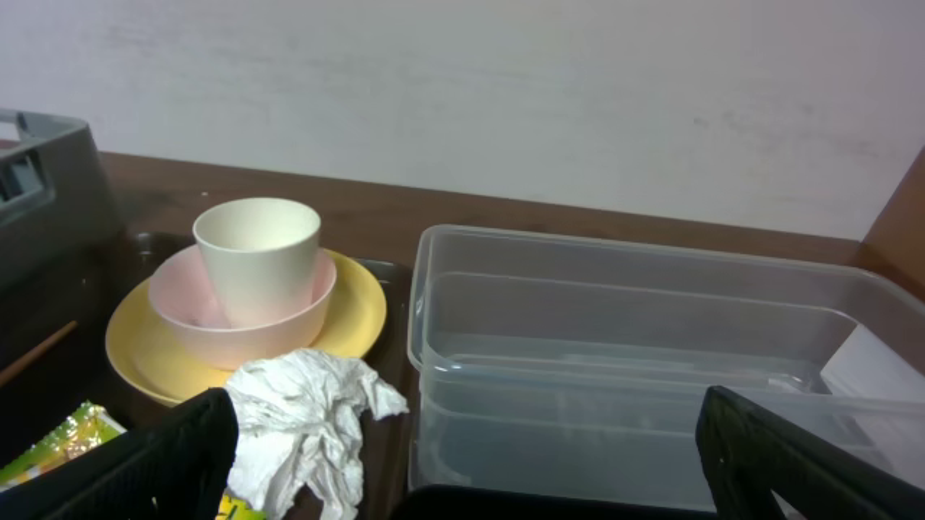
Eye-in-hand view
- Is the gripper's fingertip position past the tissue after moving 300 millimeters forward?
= yes
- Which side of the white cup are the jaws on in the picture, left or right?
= right
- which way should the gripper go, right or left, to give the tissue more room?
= right
